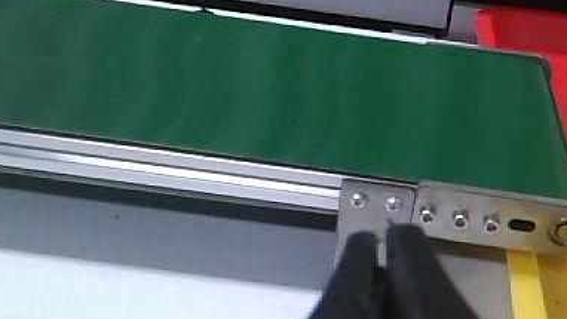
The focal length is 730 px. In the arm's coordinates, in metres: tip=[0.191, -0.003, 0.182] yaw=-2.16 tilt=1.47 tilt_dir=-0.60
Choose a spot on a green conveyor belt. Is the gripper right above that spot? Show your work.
Green conveyor belt: at (58, 63)
Going straight down, the gripper lands: below the image
Gap right in the image ≈ -0.163 m
Gap up in the image ≈ 0.259 m
Image right, in the arm's axes = (cos(yaw), sin(yaw)) = (cos(-2.16), sin(-2.16)) = (-0.556, -0.831)
Image up, in the arm's axes = (-sin(yaw), cos(yaw)) = (0.831, -0.556)
Move = gap right × image right + gap up × image up = -0.163 × (-0.556, -0.831) + 0.259 × (0.831, -0.556) = (0.306, -0.009) m
New position = tip + move = (0.191, -0.003) + (0.306, -0.009) = (0.497, -0.012) m
Length of the move = √(0.306² + (-0.009)²) = 0.306 m
Lined up (within 0.02 m)? 0.306 ≥ 0.02, so no
